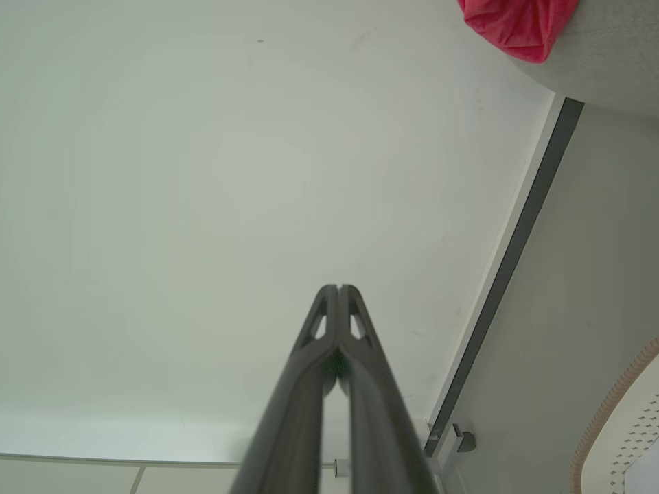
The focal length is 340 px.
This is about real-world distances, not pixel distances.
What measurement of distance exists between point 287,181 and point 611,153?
0.576m

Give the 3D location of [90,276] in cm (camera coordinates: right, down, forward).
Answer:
(-53.2, 6.7, 75.7)

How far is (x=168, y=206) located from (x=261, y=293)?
0.886 feet

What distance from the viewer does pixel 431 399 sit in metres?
1.012

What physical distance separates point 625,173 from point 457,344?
1.832ft

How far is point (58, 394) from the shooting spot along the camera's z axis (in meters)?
0.926

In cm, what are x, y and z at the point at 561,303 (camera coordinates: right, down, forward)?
(45.7, 11.1, 63.2)

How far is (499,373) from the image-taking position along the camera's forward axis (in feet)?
2.661

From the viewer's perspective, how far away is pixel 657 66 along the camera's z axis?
194mm

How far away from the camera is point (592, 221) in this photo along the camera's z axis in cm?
58.2

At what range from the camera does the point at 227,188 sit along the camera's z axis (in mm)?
681

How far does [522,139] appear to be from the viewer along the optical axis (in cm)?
65.2

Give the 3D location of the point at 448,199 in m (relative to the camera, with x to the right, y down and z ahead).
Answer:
(0.248, -0.100, 0.704)

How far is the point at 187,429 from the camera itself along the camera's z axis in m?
1.033

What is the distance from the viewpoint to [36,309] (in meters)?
0.786

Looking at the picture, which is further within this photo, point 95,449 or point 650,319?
point 95,449

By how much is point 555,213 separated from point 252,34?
653 mm

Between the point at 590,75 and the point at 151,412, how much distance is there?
1214 mm

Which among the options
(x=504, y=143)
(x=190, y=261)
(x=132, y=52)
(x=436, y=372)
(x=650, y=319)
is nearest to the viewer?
(x=650, y=319)

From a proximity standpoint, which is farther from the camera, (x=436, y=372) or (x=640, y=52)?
(x=436, y=372)

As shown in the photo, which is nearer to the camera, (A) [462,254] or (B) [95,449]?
(A) [462,254]

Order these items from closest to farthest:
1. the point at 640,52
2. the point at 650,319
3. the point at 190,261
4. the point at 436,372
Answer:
the point at 640,52
the point at 650,319
the point at 190,261
the point at 436,372

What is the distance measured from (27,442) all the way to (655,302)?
5.276ft
